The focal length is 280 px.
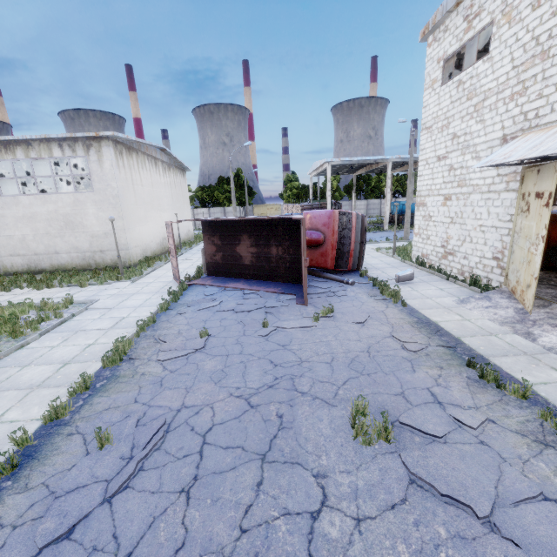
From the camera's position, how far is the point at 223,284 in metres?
13.1

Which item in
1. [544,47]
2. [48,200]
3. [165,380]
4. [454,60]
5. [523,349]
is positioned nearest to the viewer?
[165,380]

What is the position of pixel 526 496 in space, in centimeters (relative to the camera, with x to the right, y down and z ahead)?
(299, 262, 335)

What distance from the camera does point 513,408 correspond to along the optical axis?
15.7 ft

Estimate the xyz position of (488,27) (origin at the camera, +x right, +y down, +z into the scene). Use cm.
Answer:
(756, -903, 1002)

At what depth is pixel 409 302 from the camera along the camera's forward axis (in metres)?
9.92

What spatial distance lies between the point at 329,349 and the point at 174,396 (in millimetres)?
3711

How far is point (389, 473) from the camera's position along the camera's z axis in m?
3.72

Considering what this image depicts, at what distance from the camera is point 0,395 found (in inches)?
231

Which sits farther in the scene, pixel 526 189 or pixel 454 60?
pixel 454 60

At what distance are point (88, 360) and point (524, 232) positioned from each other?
12.8 m

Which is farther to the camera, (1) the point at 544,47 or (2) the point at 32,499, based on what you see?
(1) the point at 544,47

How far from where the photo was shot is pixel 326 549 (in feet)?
9.76

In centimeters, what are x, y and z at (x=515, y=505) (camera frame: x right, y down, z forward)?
(281, 269, 330)

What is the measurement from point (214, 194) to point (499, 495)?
179 feet

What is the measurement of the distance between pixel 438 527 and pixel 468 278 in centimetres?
1092

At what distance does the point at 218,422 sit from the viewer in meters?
4.82

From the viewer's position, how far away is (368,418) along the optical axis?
171 inches

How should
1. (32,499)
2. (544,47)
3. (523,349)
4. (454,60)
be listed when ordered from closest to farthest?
(32,499) → (523,349) → (544,47) → (454,60)

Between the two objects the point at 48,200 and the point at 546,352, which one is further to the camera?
the point at 48,200

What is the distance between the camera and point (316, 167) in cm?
3638

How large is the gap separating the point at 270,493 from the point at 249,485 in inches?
12.2

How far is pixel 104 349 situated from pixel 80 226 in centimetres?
1356
